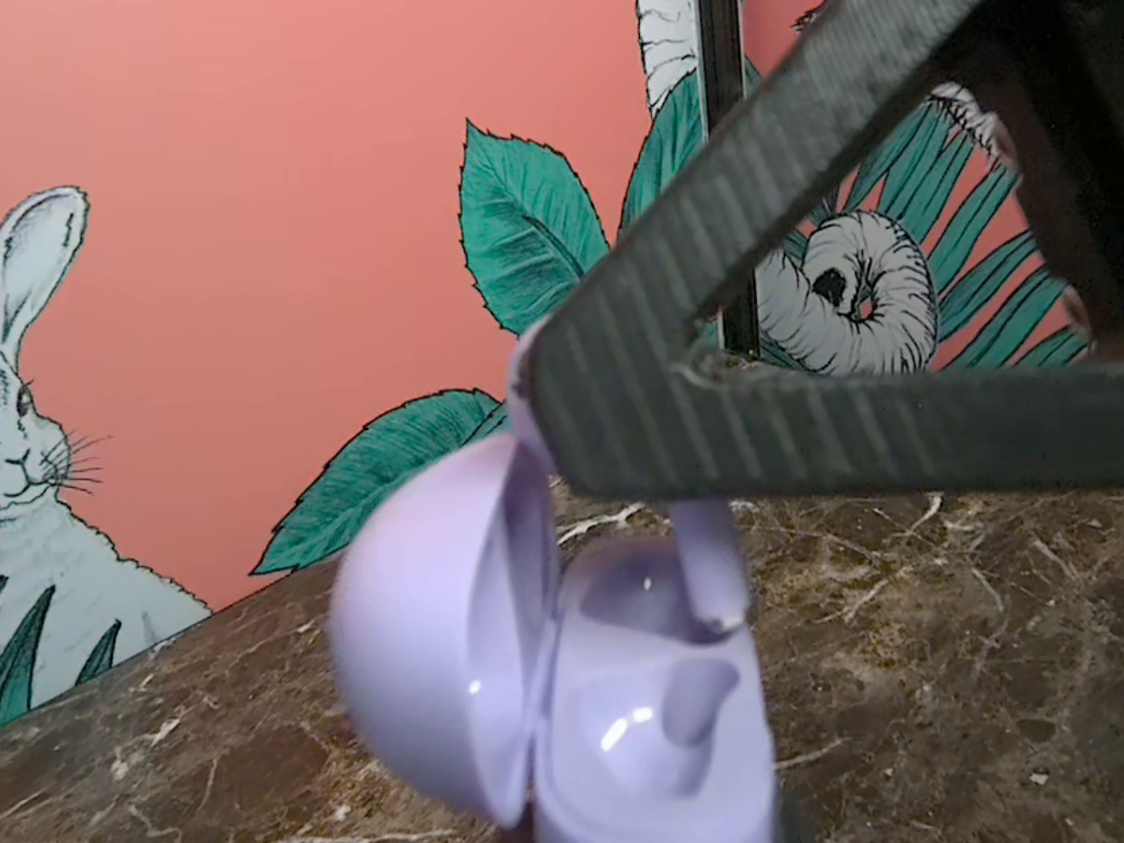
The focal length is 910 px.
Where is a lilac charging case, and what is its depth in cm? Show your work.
Location: (572, 695)
Edge pixels: (391, 769), (764, 710)
Size in pixels = sqrt((764 - 391)^2 + (769 - 710)^2) = 378 px
True size: about 3.2 cm
Distance from the camera = focal length * true size / size in pixels = 910 * 3.2 / 378 = 7.7 cm
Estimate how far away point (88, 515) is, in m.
0.599
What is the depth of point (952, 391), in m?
0.074
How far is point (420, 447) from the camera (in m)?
0.774
